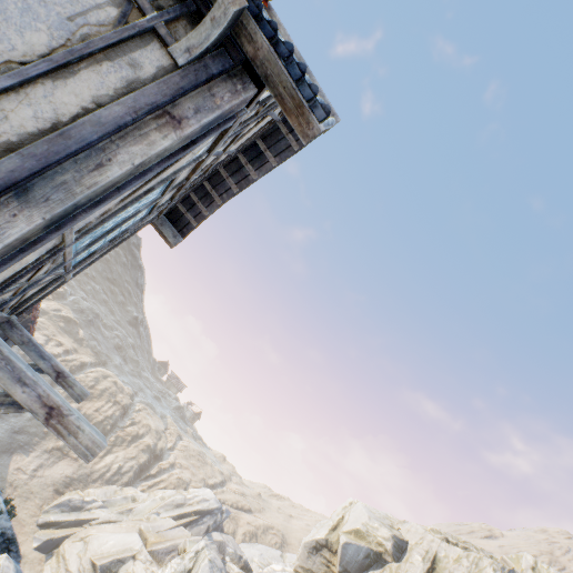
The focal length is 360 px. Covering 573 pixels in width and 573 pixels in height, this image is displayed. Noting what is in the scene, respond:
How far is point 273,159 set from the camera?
21.7 ft

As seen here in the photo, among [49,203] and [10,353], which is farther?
[10,353]

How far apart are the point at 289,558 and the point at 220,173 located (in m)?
45.9

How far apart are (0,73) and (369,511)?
38.3 metres

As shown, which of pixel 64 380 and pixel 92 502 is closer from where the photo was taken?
pixel 64 380

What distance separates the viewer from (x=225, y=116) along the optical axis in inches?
128

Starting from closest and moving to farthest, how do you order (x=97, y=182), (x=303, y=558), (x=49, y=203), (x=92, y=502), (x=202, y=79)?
(x=49, y=203)
(x=97, y=182)
(x=202, y=79)
(x=303, y=558)
(x=92, y=502)

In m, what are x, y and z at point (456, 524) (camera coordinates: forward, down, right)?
(79.81, 52.75, 37.21)

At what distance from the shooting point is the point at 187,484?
46.6m

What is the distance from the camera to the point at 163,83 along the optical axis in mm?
2695

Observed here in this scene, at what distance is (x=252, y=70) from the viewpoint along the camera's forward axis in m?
3.15

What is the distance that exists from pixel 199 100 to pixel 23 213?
1616 mm

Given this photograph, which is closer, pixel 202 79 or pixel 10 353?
pixel 10 353

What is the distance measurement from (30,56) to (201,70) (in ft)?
3.90

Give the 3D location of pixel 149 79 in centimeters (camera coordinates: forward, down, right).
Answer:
(268, -157, -105)

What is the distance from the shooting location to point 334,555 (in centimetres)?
2959

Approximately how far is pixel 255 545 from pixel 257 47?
49322 millimetres

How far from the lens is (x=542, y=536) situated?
262 feet

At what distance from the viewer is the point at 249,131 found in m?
5.13

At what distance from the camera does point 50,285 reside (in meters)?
4.57

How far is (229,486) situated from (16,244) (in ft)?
221

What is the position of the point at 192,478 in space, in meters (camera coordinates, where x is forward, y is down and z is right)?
(50.31, 28.06, -13.93)

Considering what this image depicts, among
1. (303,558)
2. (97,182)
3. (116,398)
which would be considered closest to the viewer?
(97,182)
